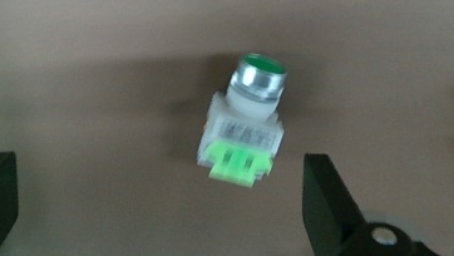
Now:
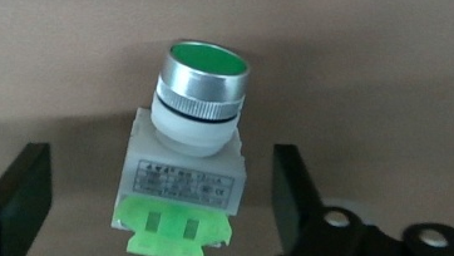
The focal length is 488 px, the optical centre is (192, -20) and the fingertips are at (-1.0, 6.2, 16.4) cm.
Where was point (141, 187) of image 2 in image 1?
[222, 138]
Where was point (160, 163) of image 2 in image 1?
[234, 123]
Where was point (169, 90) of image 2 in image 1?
[240, 83]
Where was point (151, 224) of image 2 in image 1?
[225, 159]
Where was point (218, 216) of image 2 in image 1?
[265, 157]
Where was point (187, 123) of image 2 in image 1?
[249, 102]
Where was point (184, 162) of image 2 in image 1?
[248, 124]
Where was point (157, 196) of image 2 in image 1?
[230, 143]
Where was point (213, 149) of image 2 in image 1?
[264, 117]
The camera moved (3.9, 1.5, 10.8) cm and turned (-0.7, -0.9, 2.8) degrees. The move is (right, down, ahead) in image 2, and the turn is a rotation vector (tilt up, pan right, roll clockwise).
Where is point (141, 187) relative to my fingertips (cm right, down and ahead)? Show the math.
Match in image 1: (222, 138)
Lens distortion: small
Without the rotation = (222, 138) rotated by (0.7, 0.9, -2.8) degrees = (237, 130)
Disparity in x = 237 - 141 = 96 px
Pixels from centre = 237 - 192 = 45 px
Depth = (focal length * move right - pixels from centre * move ahead) / disparity = (488 * 3.9 - 45 * 10.8) / 96 = (1903.2 - 486) / 96 = 1417.2 / 96 = 14.8 cm
Right of the camera = (x - centre x) * depth / focal length = (141 - 192) * 14.8 / 488 = -1.5 cm
Down from the camera = (y - centre y) * depth / focal length = (187 - (-20)) * 14.8 / 488 = 6.3 cm
Offset = (right, down, depth) - fingertips = (-1.5, 6.3, 14.8) - (-1.0, 6.2, 16.4) = (-0.5, 0.1, -1.6) cm
Between the fingers? yes
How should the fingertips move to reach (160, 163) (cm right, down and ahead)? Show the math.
Match in image 1: (234, 123)
Lens distortion: small
Without the rotation = (234, 123) rotated by (0.7, 0.9, -2.8) degrees = (248, 114)
Disparity in x = 248 - 160 = 88 px
Pixels from centre = 248 - 192 = 56 px
Depth = (focal length * move right - pixels from centre * move ahead) / disparity = (488 * 3.9 - 56 * 10.8) / 88 = (1903.2 - 604.8) / 88 = 1298.4 / 88 = 14.8 cm
Right of the camera = (x - centre x) * depth / focal length = (160 - 192) * 14.8 / 488 = -1.0 cm
Down from the camera = (y - centre y) * depth / focal length = (163 - (-20)) * 14.8 / 488 = 5.5 cm
Offset = (right, down, depth) - fingertips = (-1.0, 5.5, 14.8) - (-1.0, 6.2, 16.4) = (0.0, -0.7, -1.6) cm
Between the fingers? yes
